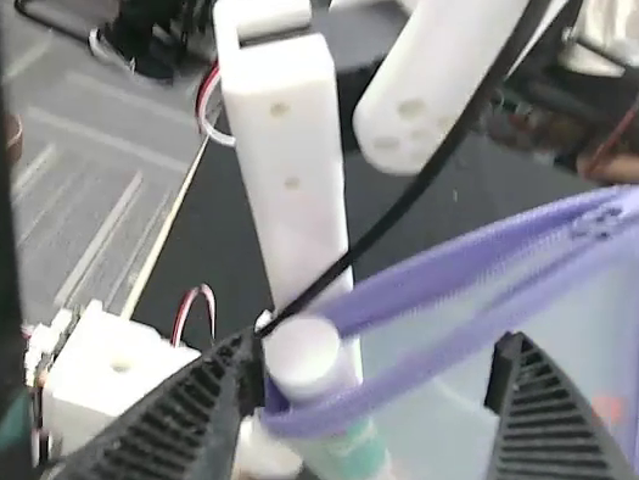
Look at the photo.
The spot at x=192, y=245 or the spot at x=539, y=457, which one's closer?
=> The spot at x=539, y=457
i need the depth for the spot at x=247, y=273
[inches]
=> ~14.5 inches
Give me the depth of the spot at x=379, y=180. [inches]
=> ~19.4 inches
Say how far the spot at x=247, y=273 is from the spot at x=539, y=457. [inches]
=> ~11.5 inches
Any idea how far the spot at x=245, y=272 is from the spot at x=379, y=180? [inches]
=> ~7.0 inches
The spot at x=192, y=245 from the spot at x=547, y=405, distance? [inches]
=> ~11.6 inches
